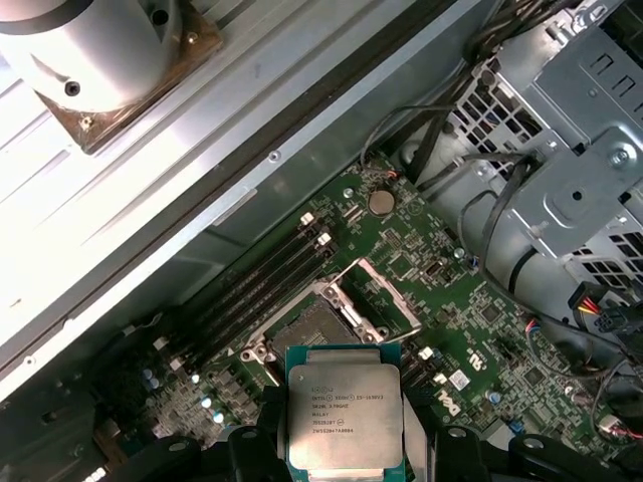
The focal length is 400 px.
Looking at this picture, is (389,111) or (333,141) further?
(389,111)

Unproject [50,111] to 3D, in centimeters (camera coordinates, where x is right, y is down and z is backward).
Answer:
(-23.2, -11.5, -33.7)

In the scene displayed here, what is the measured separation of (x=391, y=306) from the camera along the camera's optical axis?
315mm

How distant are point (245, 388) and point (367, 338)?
103mm

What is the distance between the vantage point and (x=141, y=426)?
31.2 cm

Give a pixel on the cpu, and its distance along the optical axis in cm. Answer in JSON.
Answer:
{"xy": [344, 418], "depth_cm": 14.6}

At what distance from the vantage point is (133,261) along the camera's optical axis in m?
0.172

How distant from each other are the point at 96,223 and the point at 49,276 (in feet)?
0.197

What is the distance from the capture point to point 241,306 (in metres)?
0.317

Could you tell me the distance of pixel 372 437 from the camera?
5.73 inches

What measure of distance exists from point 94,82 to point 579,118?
1.131 feet

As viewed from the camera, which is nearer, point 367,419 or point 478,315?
point 367,419

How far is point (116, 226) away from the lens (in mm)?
333

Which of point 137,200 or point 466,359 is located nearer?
point 466,359

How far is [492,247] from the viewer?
32.4cm

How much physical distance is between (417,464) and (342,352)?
0.048 meters

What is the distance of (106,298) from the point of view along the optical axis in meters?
0.170

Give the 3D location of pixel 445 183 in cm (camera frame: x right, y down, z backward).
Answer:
(10.6, -5.3, -33.8)
